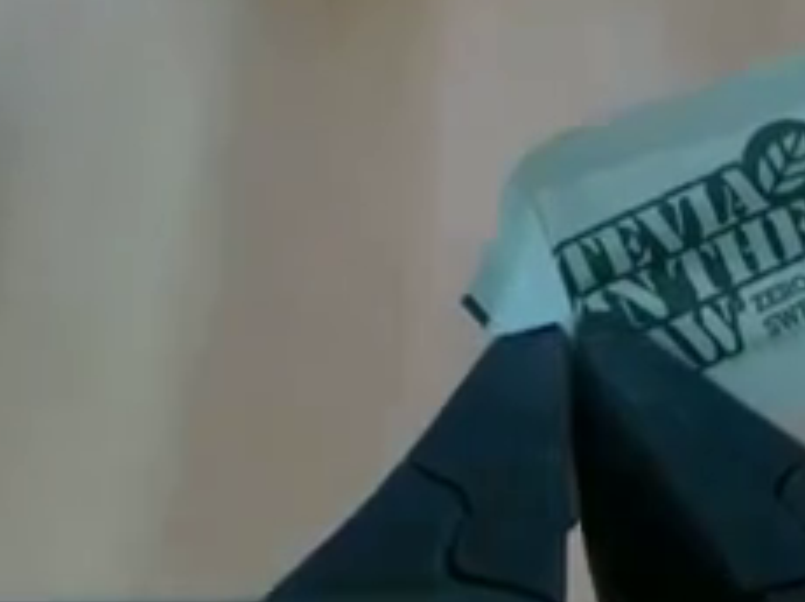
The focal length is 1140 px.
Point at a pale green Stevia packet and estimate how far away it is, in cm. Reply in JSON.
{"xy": [771, 215], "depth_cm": 11.7}
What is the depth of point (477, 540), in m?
0.06
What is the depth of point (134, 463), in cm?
19.6
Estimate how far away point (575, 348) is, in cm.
9.7
